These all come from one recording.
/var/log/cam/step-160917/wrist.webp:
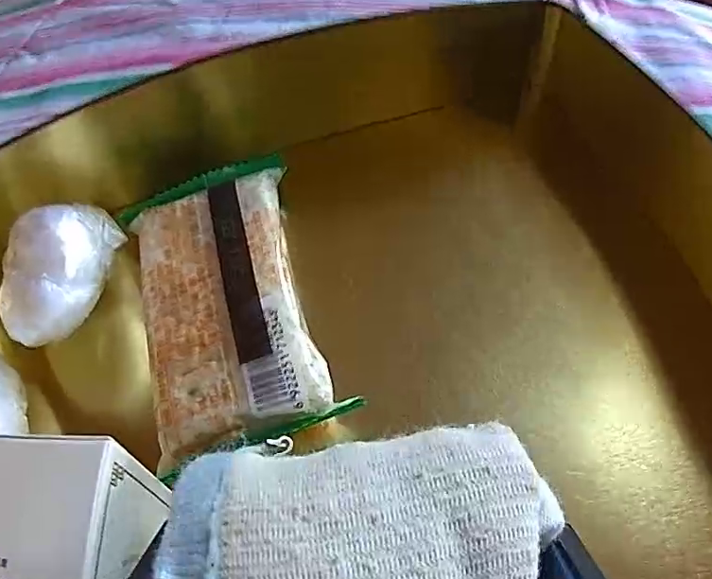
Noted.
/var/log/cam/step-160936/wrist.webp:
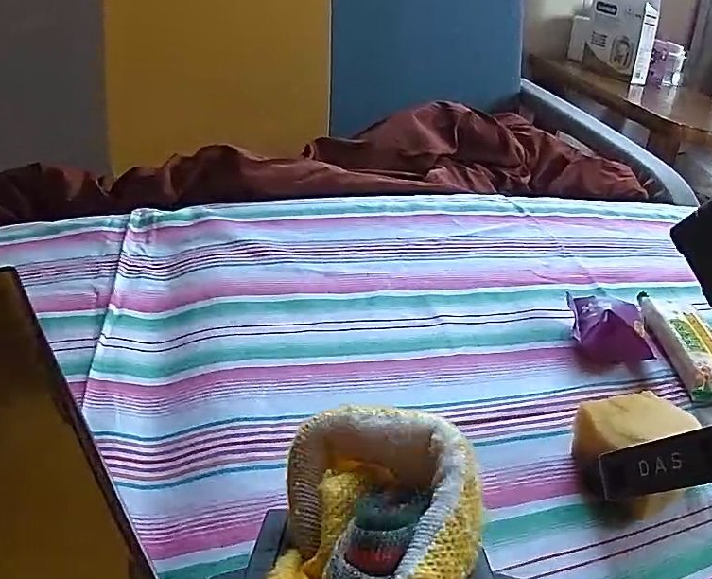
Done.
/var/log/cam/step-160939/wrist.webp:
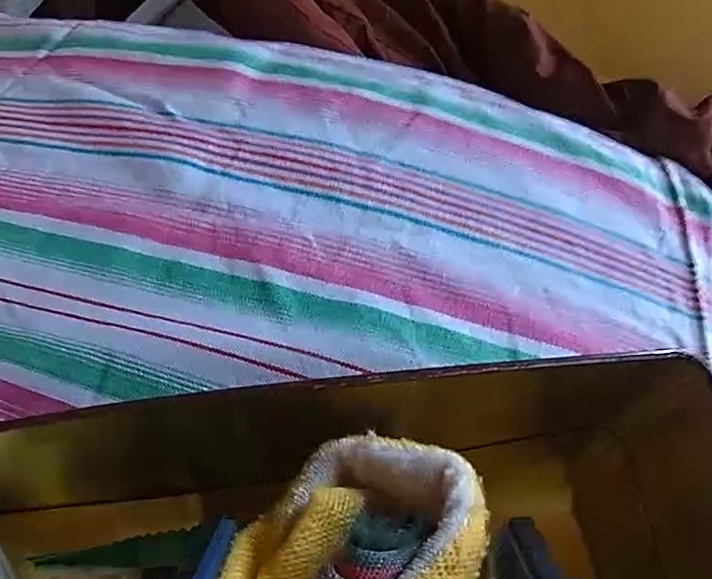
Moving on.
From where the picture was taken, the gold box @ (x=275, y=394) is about 0.118 meters away.
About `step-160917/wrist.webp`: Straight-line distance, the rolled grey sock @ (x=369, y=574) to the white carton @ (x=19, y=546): 0.072 meters.
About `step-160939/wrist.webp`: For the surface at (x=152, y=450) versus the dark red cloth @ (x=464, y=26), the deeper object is the dark red cloth @ (x=464, y=26).
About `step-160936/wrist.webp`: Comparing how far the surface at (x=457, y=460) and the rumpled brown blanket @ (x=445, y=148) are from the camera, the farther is the rumpled brown blanket @ (x=445, y=148).
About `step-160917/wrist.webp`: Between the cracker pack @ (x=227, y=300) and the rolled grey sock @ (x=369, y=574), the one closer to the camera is the rolled grey sock.
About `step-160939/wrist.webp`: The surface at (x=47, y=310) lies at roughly 0.181 meters from the camera.
